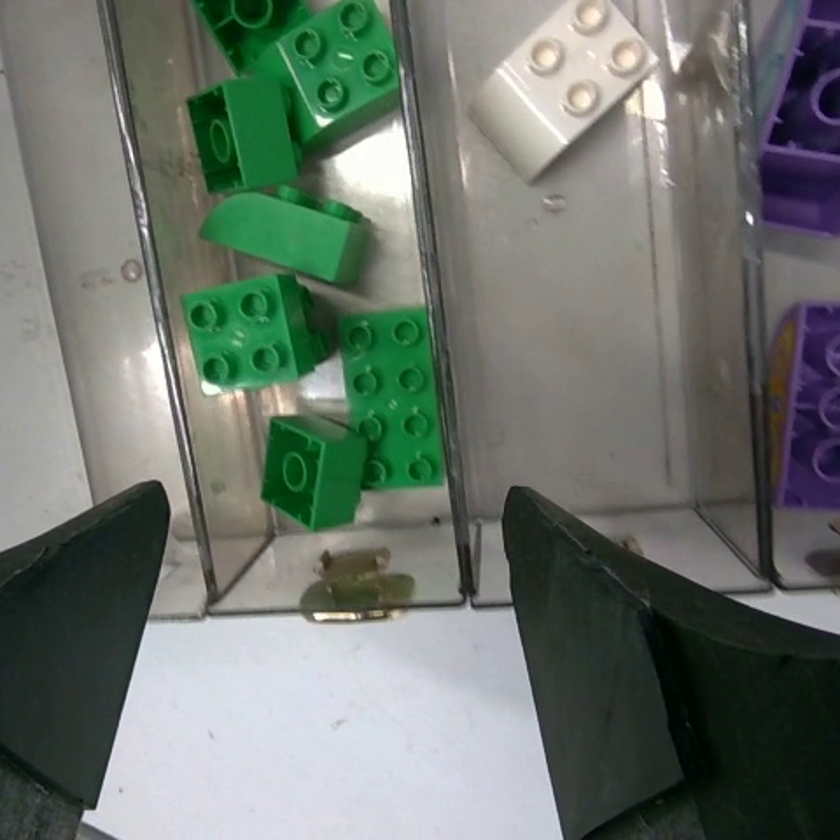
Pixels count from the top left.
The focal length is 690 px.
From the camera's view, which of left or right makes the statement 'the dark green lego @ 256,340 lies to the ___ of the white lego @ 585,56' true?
left
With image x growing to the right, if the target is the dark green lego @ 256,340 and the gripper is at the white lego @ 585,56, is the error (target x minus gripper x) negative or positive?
negative
